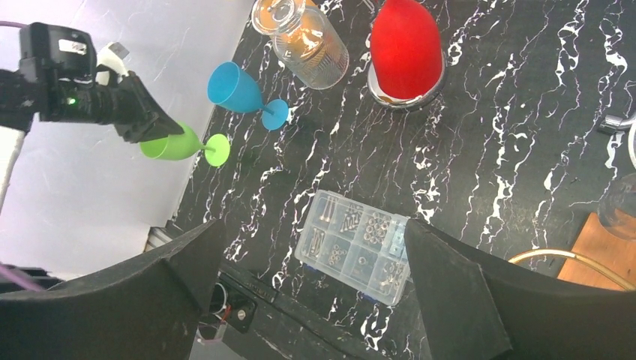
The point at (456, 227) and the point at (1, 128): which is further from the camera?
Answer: Farther: the point at (456, 227)
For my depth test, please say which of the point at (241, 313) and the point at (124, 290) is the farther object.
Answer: The point at (241, 313), it's more distant.
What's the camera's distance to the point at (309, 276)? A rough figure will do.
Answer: It's 62 cm away.
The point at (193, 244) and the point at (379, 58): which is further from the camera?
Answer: That's the point at (379, 58).
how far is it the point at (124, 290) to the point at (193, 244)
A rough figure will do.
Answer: Straight line: 4 cm.
